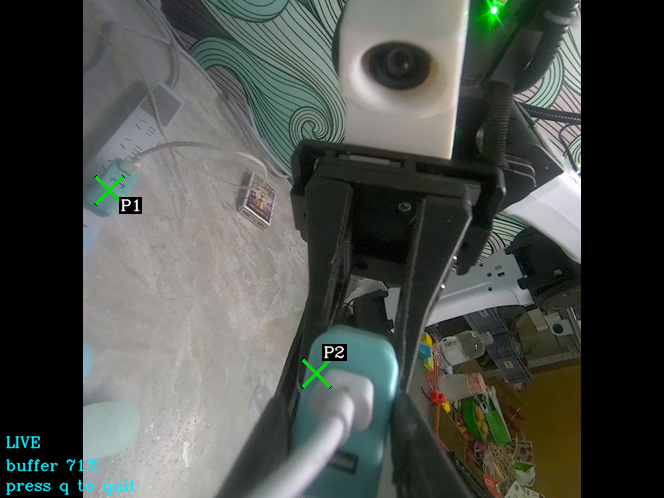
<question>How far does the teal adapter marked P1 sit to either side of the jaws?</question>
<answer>left: 22.0cm</answer>
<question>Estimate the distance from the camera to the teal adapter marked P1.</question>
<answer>30.6cm</answer>
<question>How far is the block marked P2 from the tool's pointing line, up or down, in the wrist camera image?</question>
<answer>up: 1.1cm</answer>
